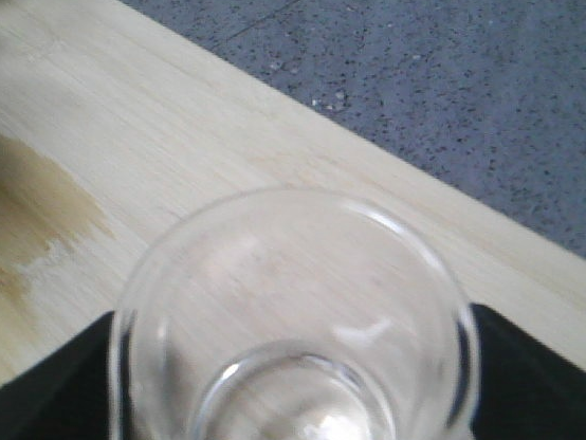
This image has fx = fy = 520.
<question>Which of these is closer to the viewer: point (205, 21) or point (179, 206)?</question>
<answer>Point (179, 206)</answer>
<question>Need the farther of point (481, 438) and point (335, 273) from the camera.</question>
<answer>Point (335, 273)</answer>
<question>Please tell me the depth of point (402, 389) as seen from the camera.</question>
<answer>13.1 cm</answer>
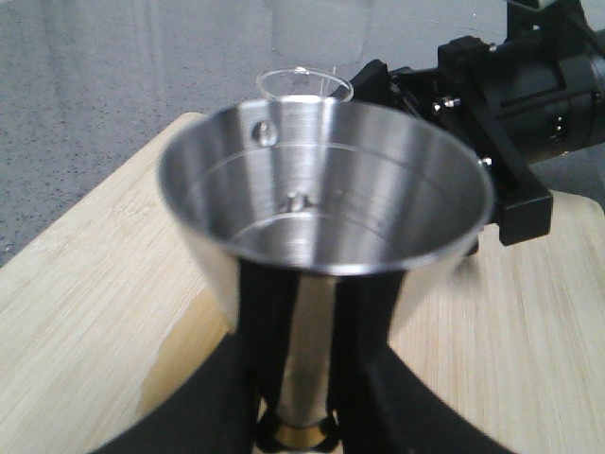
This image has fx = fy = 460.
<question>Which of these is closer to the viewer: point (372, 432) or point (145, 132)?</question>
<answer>Point (372, 432)</answer>
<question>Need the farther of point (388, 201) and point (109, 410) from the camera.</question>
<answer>Point (109, 410)</answer>
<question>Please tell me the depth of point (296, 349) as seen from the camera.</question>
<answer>6.8 cm</answer>
